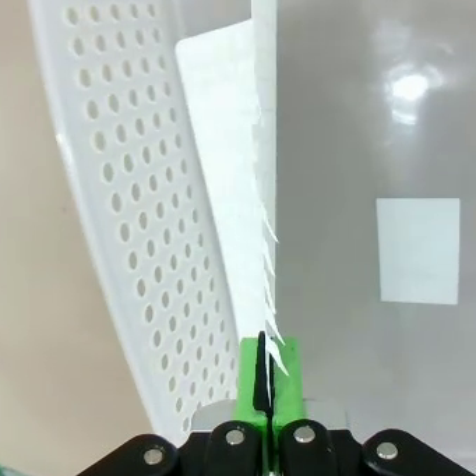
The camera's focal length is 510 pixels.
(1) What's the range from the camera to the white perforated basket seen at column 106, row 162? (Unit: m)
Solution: 0.179m, roughly.
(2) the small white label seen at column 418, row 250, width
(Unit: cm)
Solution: I'd say 3.6cm.
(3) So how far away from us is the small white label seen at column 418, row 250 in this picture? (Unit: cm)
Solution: Close to 21.5cm.
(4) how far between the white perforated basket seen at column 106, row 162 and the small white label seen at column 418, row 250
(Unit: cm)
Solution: 13.3cm
